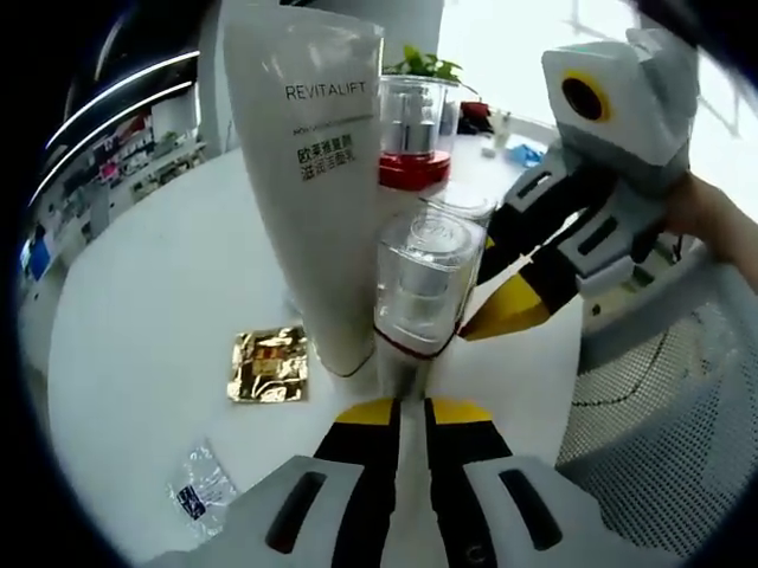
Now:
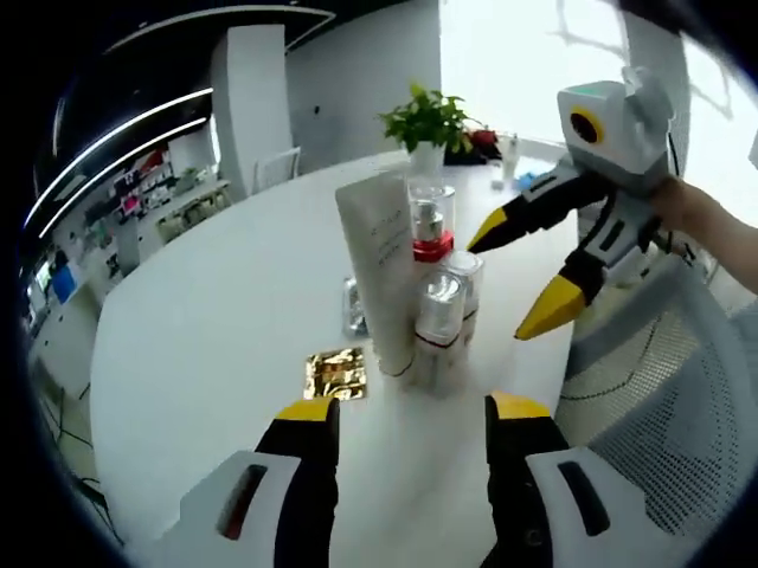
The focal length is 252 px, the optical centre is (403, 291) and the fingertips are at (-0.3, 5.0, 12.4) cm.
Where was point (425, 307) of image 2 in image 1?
[391, 278]
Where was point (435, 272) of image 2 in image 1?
[417, 210]
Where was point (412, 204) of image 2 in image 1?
[386, 92]
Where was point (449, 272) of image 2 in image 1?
[444, 211]
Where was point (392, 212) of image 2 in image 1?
[344, 80]
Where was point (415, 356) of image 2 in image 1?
[374, 352]
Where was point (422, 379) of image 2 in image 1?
[384, 381]
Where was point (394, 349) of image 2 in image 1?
[339, 339]
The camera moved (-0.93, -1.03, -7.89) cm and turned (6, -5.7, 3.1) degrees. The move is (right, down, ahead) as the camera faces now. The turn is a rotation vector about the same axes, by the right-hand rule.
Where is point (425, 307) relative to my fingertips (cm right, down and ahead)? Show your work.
Same point in image 1: (391, 278)
Lens distortion: small
With the camera's turn undone = (391, 278) rotated by (-6, 5.7, -3.1) degrees = (416, 304)
Disparity in x = 416 − 425 = -9 px, too small to triangulate
Estimated depth ≈ 15.7 cm
Right of the camera = (x − centre x) × depth ÷ focal length = (425 − 403) × 15.7 ÷ 252 = 1.4 cm
Down from the camera = (y − centre y) × depth ÷ focal length = (307 − 291) × 15.7 ÷ 252 = 1.0 cm
Offset = (right, down, depth) − fingertips = (1.4, 1.0, 15.7) − (-0.3, 5.0, 12.4) = (1.7, -4.0, 3.3) cm
Between the fingers? no
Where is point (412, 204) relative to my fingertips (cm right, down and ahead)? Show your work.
Same point in image 1: (386, 92)
Lens distortion: too large to triangulate
Estimated depth ≈ 15.8 cm
Right of the camera ≈ 0.6 cm
Down from the camera ≈ -5.7 cm
Offset = (right, down, depth) − fingertips = (0.6, -5.7, 15.8) − (-0.3, 5.0, 12.4) = (0.9, -10.7, 3.4) cm
Between the fingers? no
